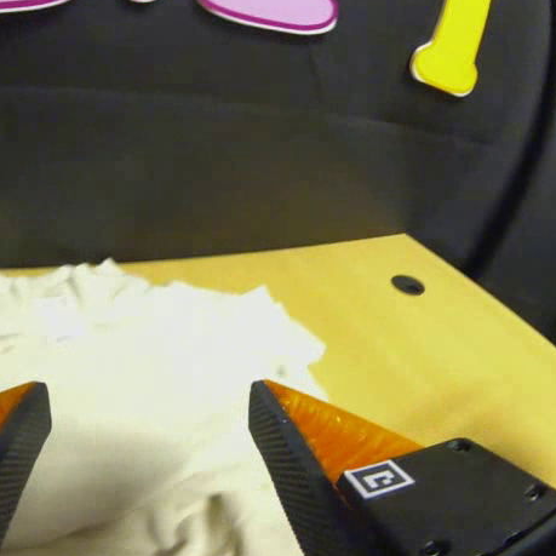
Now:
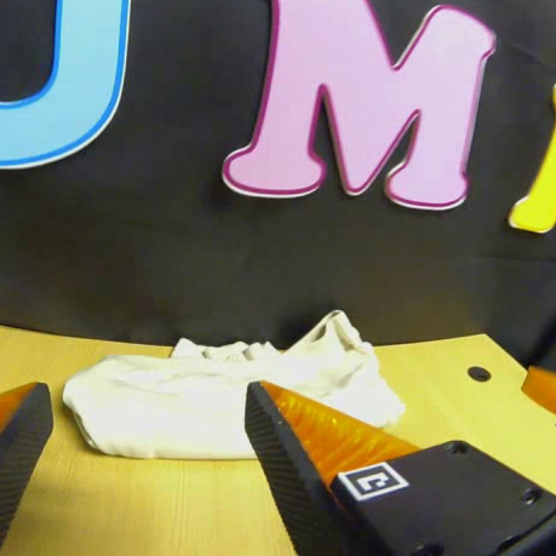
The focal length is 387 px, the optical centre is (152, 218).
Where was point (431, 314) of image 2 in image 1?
[326, 207]
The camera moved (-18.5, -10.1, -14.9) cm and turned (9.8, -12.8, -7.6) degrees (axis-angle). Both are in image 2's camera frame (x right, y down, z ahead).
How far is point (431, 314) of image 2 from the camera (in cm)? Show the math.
Match in image 1: (326, 207)
Lens distortion: too large to triangulate
Depth ≈ 54.7 cm
